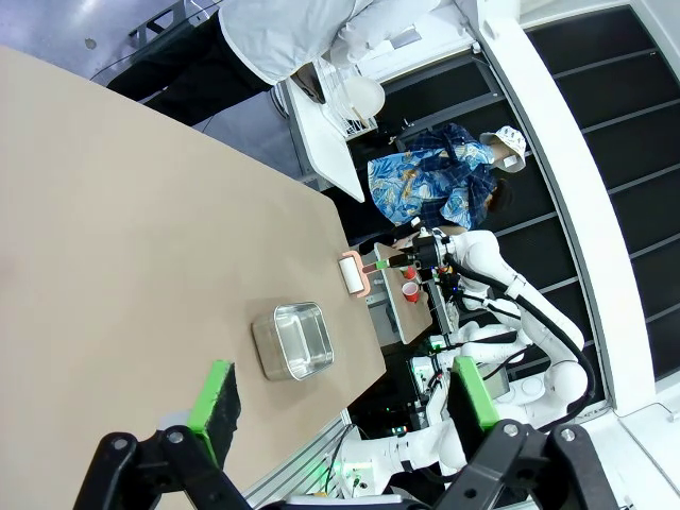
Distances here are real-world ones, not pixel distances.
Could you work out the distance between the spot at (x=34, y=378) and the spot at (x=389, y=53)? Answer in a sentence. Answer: They're about 5.01 metres apart.
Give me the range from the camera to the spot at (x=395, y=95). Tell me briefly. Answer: Approximately 4.63 metres.
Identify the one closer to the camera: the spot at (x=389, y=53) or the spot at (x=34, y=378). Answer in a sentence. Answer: The spot at (x=34, y=378) is nearer the lens.
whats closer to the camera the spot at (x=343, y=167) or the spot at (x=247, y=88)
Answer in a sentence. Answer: The spot at (x=247, y=88) is nearer the lens.
